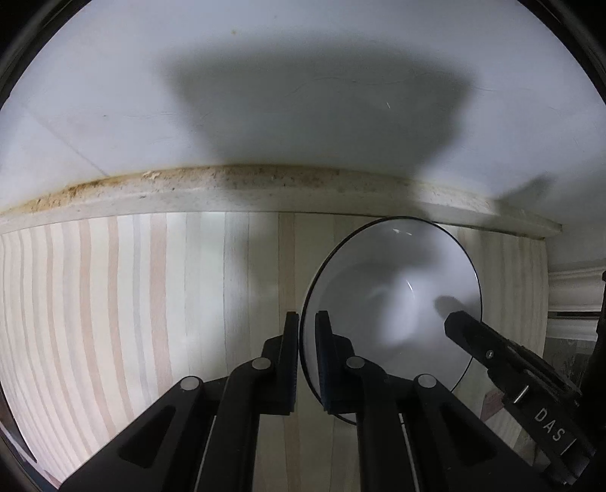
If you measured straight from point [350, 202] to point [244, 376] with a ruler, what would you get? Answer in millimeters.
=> 136 millimeters.
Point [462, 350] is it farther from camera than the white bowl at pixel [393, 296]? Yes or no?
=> No.
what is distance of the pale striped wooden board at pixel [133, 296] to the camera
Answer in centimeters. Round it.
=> 15 centimeters.
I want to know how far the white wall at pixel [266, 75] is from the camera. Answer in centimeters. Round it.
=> 7 centimeters.
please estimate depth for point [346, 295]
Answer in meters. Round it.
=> 0.16 meters.
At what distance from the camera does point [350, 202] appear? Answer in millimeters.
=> 163 millimeters.
